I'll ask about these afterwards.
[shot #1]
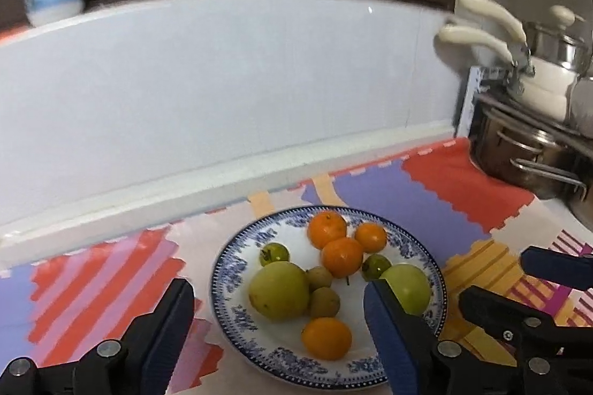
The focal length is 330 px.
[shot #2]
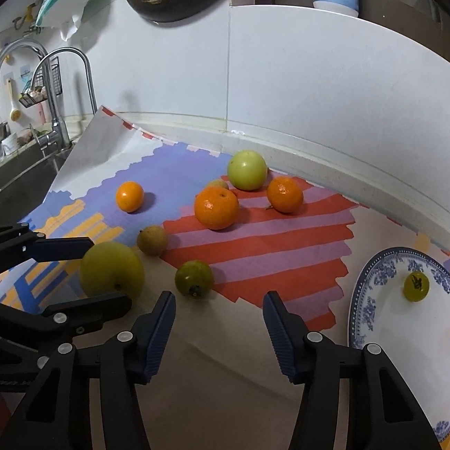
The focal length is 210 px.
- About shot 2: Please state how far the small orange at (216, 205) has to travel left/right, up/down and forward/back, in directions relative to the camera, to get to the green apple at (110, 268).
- 6.6 centimeters to the left, then 4.7 centimeters down, then 6.4 centimeters back
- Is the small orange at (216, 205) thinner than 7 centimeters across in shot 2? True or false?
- true
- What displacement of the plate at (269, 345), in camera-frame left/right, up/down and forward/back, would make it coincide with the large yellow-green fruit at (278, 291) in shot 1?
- 0.7 centimeters to the right, then 4.2 centimeters up, then 0.7 centimeters forward
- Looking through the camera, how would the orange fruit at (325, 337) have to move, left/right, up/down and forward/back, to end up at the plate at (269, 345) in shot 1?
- 4.1 centimeters to the left, then 1.1 centimeters down, then 1.1 centimeters forward
